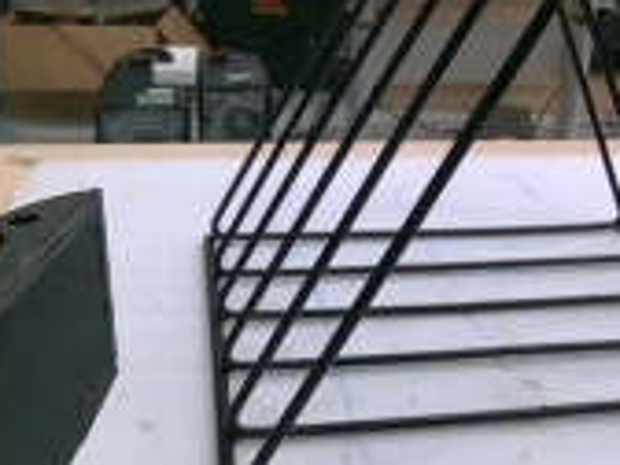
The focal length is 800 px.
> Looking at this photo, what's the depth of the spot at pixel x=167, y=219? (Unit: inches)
14.5 inches from the camera.
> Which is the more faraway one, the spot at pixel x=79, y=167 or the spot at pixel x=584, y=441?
The spot at pixel x=79, y=167 is deeper.
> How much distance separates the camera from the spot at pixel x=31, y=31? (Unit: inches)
Maybe 95.5 inches.
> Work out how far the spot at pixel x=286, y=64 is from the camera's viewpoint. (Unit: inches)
115.0 inches, roughly.
